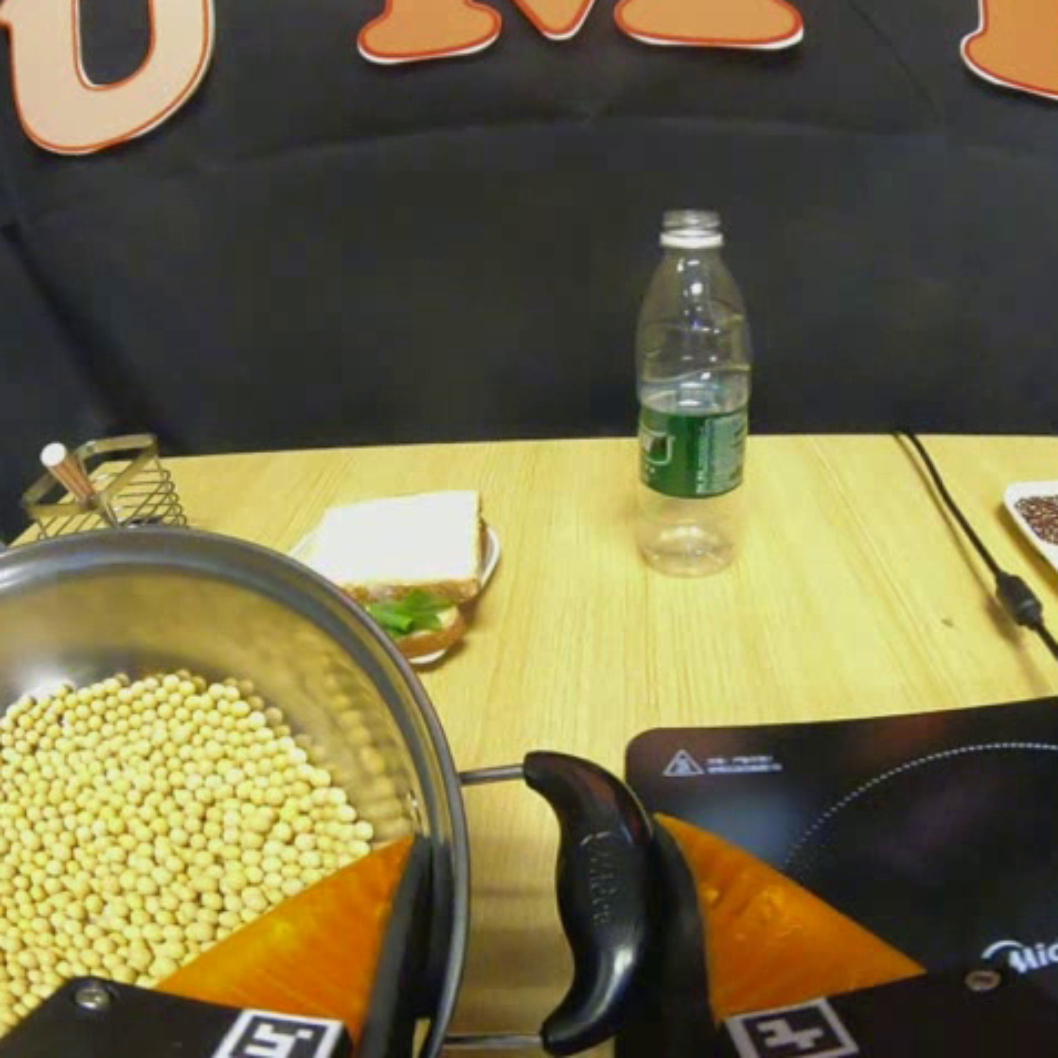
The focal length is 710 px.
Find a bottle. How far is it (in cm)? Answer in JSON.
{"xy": [690, 316], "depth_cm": 34.4}
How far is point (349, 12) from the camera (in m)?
0.427
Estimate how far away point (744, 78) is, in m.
0.447
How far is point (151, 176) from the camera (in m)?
0.527
